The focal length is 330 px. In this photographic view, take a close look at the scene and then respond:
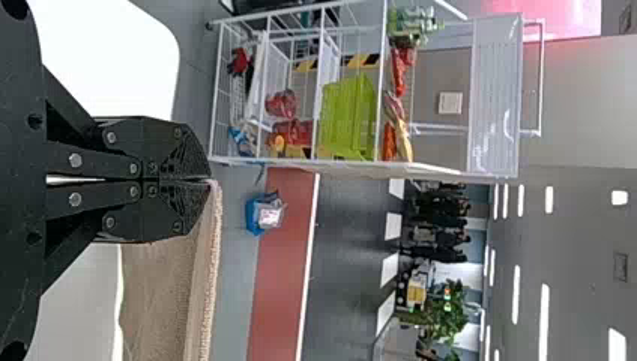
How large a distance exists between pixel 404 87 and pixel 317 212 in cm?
191.5

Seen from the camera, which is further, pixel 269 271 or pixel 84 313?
pixel 269 271

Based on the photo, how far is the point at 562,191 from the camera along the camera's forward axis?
483.3cm

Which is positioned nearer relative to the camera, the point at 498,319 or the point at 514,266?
the point at 514,266

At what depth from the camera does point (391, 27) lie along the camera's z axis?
137.9cm

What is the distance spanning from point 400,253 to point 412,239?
136.4 cm

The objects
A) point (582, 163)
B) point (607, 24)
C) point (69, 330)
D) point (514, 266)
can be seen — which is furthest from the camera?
point (514, 266)

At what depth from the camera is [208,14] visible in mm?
1668

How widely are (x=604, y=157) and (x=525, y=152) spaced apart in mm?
334

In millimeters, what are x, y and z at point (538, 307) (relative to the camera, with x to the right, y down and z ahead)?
(3829, 2237, 5607)

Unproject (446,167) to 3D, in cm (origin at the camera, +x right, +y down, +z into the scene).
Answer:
(74.1, -6.6, 187.6)

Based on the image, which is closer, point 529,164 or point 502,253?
point 529,164

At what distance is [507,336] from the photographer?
7.937 metres

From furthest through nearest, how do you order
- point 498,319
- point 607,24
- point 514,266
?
point 498,319, point 514,266, point 607,24

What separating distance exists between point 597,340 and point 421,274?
567.2cm

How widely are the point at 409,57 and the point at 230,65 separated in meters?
0.877

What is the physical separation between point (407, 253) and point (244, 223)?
7.491 m

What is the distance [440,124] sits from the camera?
74.85 inches

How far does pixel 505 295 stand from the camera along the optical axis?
28.611ft

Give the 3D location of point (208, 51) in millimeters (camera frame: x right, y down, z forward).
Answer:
(-571, -657, 1671)

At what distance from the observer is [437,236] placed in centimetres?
998.4

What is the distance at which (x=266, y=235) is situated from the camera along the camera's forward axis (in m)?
2.419

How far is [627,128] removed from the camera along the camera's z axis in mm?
1552
